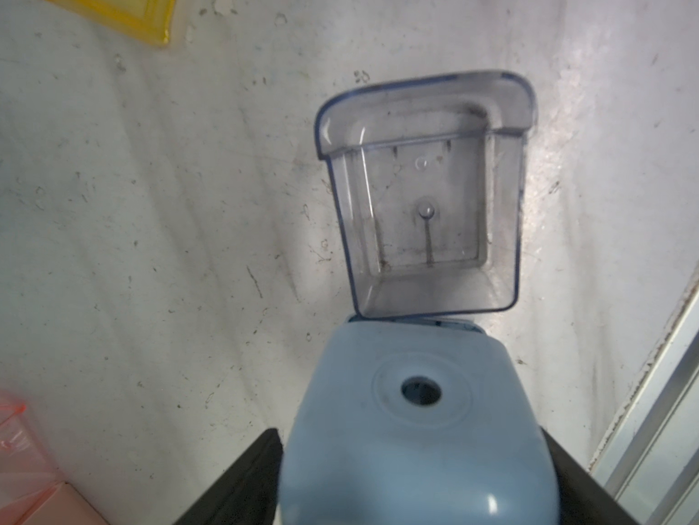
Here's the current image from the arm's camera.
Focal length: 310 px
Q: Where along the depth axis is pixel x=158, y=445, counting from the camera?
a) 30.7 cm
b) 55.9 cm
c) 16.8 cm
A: c
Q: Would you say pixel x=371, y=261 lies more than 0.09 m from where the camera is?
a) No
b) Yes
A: b
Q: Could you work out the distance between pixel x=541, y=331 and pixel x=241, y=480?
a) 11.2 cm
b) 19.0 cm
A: a
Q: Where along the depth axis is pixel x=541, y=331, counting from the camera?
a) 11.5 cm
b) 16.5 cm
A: a
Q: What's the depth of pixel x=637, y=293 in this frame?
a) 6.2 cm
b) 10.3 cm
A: b
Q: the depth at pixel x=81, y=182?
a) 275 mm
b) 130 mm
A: b
